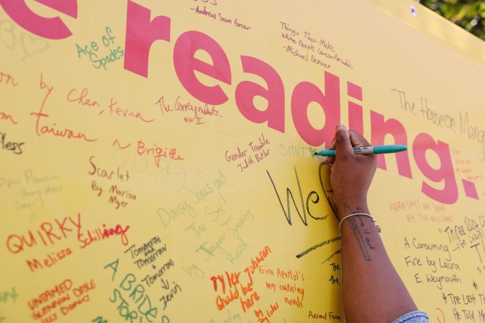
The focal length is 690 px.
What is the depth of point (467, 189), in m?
1.280
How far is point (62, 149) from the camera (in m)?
0.838
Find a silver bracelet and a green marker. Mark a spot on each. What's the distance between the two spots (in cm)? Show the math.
Silver bracelet: pixel (353, 215), depth ≈ 103.4 cm
Green marker: pixel (369, 150), depth ≈ 104.8 cm
Difference in the image plane ≈ 10.2 cm
Depth difference = 104.8 - 103.4 = 1.4 cm
Distance = sqrt(difference in the image plane^2 + depth difference^2) = sqrt(10.2^2 + 1.4^2) = 10.3 cm
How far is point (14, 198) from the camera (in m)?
0.800
